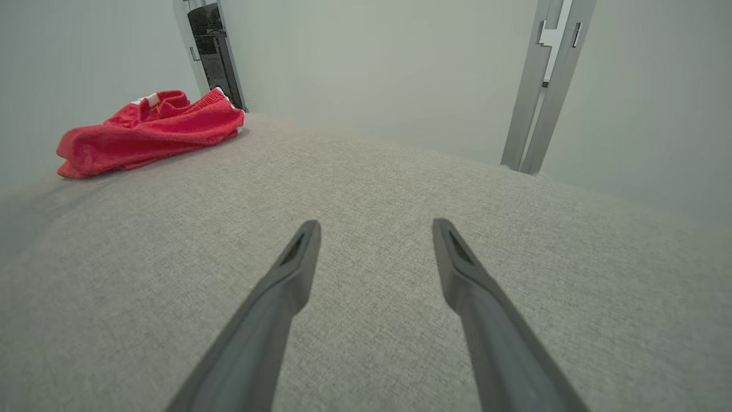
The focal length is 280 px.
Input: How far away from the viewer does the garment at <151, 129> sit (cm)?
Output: 32.6 centimeters
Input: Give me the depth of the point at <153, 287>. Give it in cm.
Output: 17.9 centimeters
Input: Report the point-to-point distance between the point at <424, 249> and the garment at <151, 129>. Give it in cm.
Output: 34.3 centimeters
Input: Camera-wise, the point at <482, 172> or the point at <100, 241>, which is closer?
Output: the point at <100, 241>
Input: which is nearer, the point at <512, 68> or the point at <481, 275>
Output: the point at <481, 275>
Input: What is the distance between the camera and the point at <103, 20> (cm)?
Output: 62.5 centimeters
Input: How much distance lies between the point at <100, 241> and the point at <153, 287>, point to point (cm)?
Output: 9.5 centimeters
